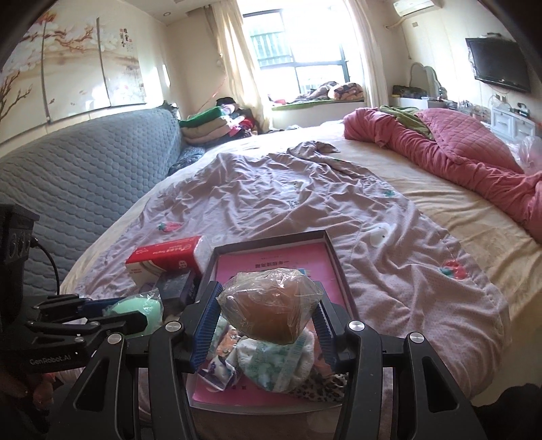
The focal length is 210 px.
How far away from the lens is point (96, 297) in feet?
1.24

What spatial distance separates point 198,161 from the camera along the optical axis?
4.622ft

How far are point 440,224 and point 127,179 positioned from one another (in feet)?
4.41

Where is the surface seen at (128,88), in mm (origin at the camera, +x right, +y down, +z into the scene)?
(-1184, -1223, 1163)

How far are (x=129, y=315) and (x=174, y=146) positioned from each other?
1.74 m

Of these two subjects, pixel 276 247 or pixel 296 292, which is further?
pixel 276 247

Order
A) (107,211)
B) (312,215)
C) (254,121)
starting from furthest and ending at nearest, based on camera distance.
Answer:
(254,121), (107,211), (312,215)

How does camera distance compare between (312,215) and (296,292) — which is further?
(312,215)

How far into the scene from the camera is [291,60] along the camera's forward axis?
8.621 ft

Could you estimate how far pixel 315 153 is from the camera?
816mm

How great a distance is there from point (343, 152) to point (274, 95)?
2.86 meters

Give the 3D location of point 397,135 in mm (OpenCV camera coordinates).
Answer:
(586, -432, 737)

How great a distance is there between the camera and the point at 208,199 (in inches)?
27.43

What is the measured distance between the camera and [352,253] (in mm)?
352

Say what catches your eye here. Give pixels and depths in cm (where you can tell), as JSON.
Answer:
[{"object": "grey padded headboard", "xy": [67, 190]}, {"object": "dark-rimmed tray", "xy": [339, 267], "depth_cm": 30.7}]

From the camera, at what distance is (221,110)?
5.581ft

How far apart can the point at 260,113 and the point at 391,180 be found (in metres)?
2.28

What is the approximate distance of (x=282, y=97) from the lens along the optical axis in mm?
2992
